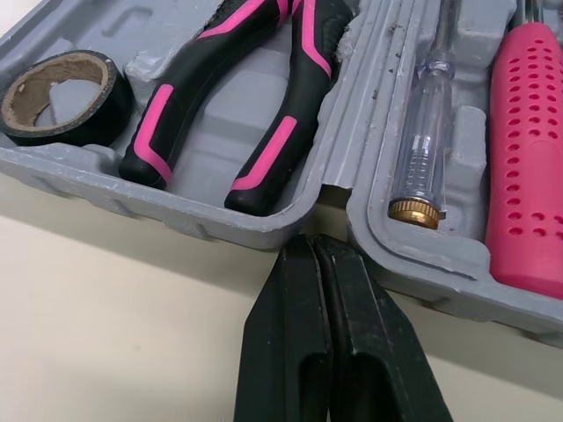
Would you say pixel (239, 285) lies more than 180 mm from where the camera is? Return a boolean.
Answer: False
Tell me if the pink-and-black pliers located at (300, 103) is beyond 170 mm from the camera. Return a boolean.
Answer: False
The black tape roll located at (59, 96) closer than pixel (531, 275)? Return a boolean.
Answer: False
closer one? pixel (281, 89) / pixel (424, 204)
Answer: pixel (424, 204)
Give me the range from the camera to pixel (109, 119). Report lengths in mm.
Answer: 109
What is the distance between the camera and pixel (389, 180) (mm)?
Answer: 89
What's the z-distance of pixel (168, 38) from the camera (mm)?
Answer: 124
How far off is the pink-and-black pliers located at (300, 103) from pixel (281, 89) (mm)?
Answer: 19
